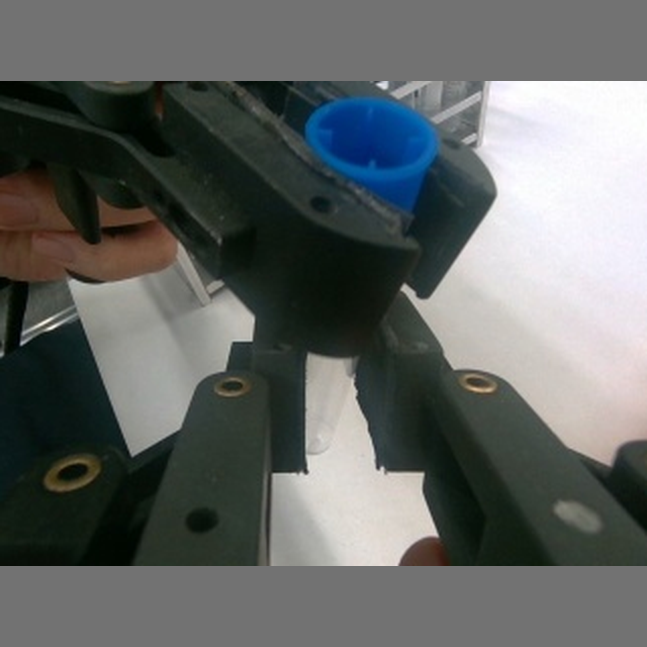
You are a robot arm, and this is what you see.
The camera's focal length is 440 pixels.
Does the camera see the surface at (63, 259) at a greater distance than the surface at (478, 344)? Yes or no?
No

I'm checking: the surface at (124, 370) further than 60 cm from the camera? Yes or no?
No

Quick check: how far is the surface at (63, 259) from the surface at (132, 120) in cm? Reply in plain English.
7.5 cm

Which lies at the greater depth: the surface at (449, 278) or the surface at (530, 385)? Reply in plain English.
The surface at (449, 278) is deeper.

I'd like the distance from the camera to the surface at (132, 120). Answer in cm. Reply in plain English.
The camera is 8.1 cm from the surface at (132, 120).

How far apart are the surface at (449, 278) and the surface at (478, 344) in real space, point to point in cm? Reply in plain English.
About 4.9 cm.

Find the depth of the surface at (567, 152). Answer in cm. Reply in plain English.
32.0 cm or so.

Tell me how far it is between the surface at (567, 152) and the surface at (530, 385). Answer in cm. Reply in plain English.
About 19.9 cm.

